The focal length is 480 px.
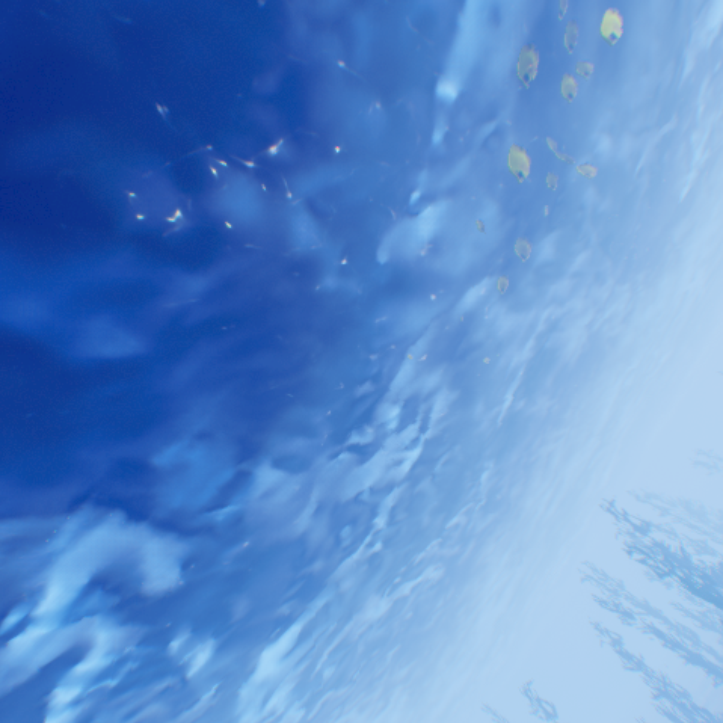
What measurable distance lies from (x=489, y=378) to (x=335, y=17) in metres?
12.6

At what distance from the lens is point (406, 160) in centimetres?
964

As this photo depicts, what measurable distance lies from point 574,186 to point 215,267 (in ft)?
40.9

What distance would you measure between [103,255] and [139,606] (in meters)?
7.24

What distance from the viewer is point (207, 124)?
21.4 ft

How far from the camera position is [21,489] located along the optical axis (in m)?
6.60

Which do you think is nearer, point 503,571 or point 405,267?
point 405,267

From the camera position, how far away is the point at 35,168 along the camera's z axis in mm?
5303

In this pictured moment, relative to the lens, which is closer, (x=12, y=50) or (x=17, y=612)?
(x=12, y=50)

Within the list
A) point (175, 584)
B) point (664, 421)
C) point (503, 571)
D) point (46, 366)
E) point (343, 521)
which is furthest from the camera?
point (664, 421)

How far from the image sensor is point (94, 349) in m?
6.58

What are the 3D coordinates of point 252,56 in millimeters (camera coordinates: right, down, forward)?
(-1464, -4029, 6629)

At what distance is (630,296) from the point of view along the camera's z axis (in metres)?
26.1

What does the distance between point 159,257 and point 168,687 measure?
10.8 meters

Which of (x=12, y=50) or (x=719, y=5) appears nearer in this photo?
(x=12, y=50)

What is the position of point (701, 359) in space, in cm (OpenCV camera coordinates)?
(4424, 11, 6641)

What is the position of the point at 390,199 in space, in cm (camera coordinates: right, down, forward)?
(54, -313, 976)

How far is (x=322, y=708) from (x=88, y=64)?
24.0 m

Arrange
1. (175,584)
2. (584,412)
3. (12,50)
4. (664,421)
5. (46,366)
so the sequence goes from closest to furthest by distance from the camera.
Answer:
(12,50) < (46,366) < (175,584) < (584,412) < (664,421)

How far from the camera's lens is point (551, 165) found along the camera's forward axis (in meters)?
13.9

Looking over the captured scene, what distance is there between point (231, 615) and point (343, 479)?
4550mm

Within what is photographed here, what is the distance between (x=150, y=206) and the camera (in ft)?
21.0

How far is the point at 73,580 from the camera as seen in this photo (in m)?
7.88
